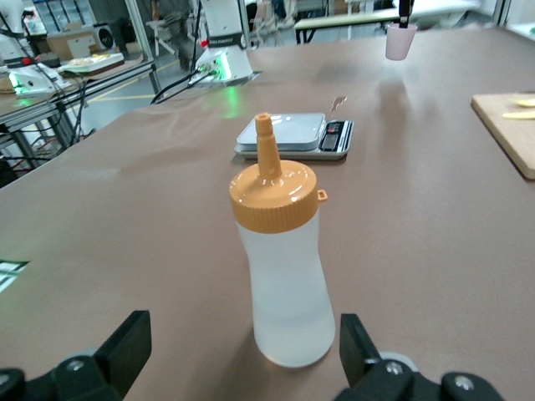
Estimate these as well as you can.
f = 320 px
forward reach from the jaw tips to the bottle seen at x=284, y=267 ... 39 millimetres.
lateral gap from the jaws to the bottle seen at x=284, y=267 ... Right 21 millimetres.
